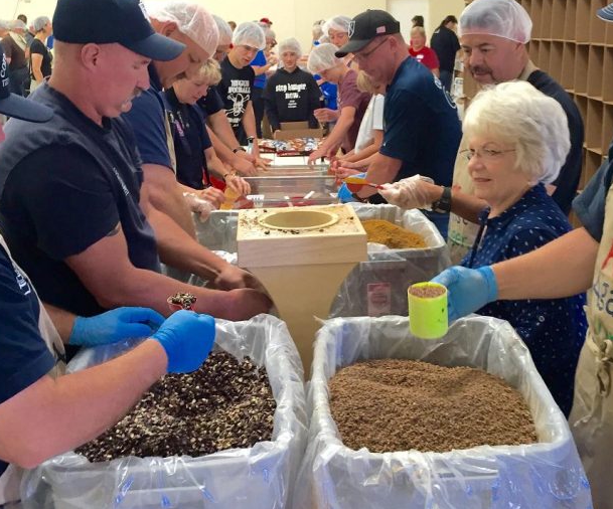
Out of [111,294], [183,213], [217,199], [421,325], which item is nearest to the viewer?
[421,325]

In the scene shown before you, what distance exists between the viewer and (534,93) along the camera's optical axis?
5.39 ft

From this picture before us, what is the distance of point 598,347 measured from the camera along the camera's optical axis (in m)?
1.32

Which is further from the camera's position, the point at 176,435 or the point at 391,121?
the point at 391,121

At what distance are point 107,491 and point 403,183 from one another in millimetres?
1376

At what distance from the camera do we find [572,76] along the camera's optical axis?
554cm

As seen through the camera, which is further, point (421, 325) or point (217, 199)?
point (217, 199)

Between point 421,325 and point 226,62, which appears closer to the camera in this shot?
point 421,325

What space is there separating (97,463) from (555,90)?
185 cm

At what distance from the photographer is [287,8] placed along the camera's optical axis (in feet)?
39.9

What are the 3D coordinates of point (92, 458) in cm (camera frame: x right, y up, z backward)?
(-35, -33, -106)

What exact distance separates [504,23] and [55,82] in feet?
5.30

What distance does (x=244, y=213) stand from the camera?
1734 millimetres

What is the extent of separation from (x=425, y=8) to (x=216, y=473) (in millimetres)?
12568

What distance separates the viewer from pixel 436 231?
2151 mm

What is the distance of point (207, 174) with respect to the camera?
11.1 feet

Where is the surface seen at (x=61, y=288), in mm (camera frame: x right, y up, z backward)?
(-540, -74, -1451)

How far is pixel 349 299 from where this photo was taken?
1.96 meters

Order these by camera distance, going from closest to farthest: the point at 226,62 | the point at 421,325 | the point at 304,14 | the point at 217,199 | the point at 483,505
the point at 483,505
the point at 421,325
the point at 217,199
the point at 226,62
the point at 304,14

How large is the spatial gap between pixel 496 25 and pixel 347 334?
147 cm

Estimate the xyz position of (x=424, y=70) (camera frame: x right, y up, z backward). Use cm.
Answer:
(48, 74, -261)

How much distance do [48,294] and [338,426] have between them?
73 cm

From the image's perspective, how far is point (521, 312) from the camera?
1533 millimetres
